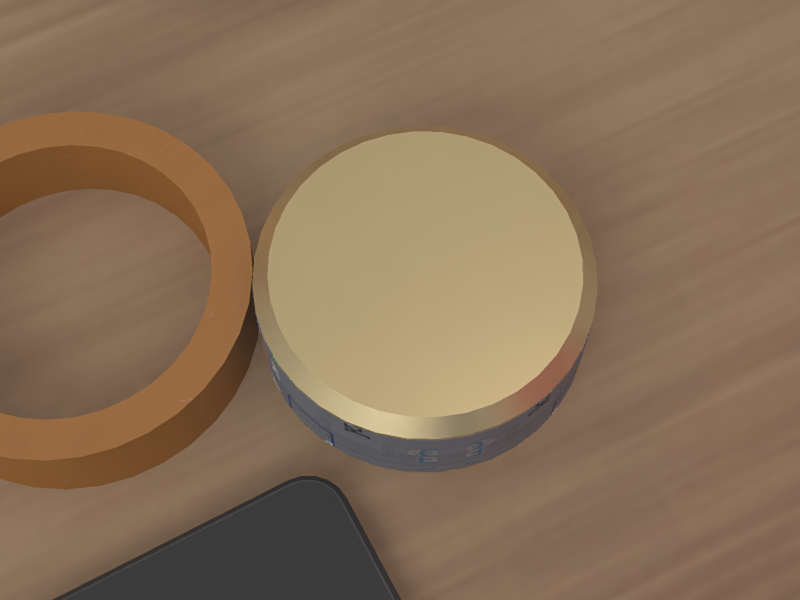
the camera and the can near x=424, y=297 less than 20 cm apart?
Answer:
No
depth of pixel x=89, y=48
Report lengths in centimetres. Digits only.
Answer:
41.6
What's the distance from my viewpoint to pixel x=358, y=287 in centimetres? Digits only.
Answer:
34.7
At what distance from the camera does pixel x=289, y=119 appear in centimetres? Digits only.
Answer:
40.6
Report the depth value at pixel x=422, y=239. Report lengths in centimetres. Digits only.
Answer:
35.2
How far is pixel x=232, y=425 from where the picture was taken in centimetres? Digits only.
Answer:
36.9
